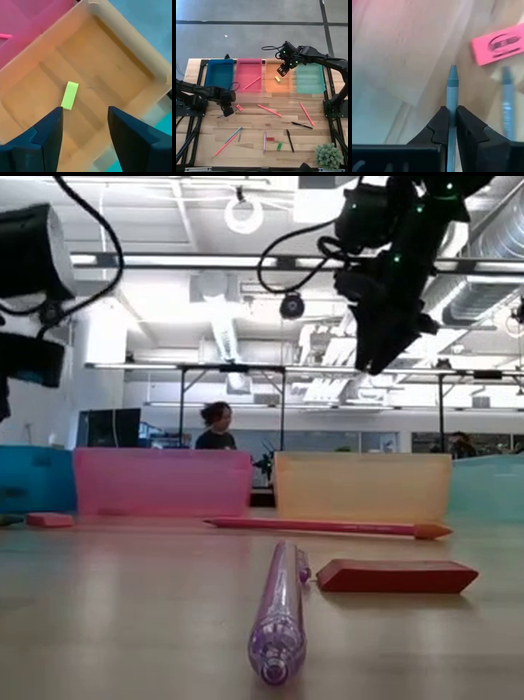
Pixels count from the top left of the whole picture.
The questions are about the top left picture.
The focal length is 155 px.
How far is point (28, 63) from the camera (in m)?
0.277
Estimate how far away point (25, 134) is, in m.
0.066
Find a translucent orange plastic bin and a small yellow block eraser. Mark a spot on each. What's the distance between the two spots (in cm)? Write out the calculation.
Translucent orange plastic bin: pixel (141, 62), depth: about 28.3 cm
Small yellow block eraser: pixel (69, 95), depth: about 27.7 cm
Offset across the image: about 14.4 cm
Depth offset = 28.3 - 27.7 = 0.6 cm
Total distance = sqrt(offset across the image^2 + depth offset^2) = sqrt(14.4^2 + 0.6^2) = 14.4 cm
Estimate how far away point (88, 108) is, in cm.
28.3
